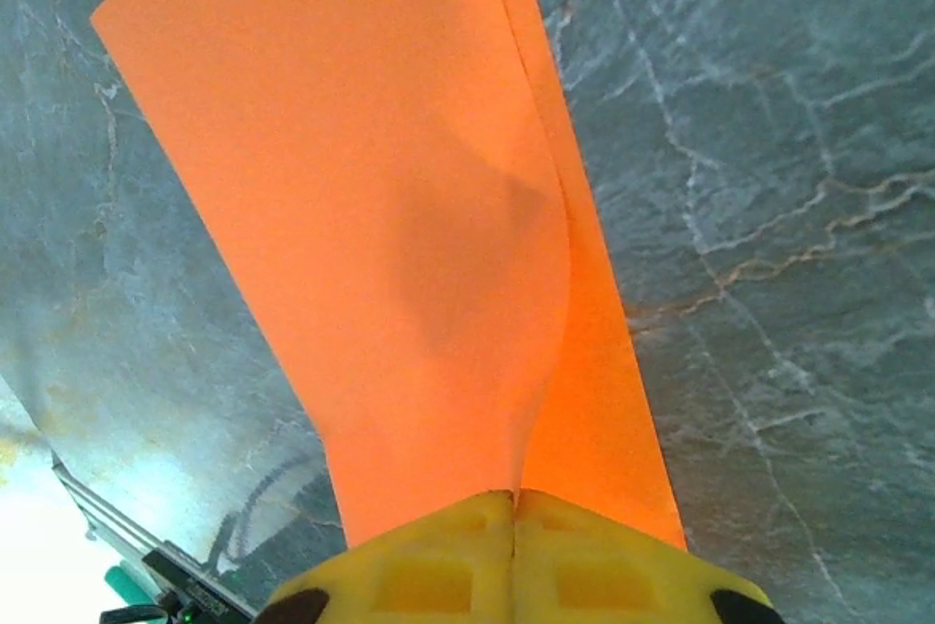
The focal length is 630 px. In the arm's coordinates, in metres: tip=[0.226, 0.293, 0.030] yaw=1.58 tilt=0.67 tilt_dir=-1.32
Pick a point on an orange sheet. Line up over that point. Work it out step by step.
Orange sheet: pixel (339, 71)
Going straight down, the gripper lands at: (567, 467)
Error right in the picture ≈ -0.041 m
Error up in the picture ≈ 0.057 m
Picture right, in the arm's axes = (cos(yaw), sin(yaw)) = (cos(1.58), sin(1.58)) = (-0.009, 1.000)
Picture up, in the arm's axes = (-sin(yaw), cos(yaw)) = (-1.000, -0.009)
Move = error right × picture right + error up × picture up = -0.041 × (-0.009, 1.000) + 0.057 × (-1.000, -0.009) = (-0.057, -0.042) m
Target = tip + move = (0.226, 0.293) + (-0.057, -0.042) = (0.169, 0.251) m
Length of the move = √((-0.057)² + (-0.042)²) = 0.071 m
Lined up before the move (within 0.02 m)? 0.071 ≥ 0.02, so no
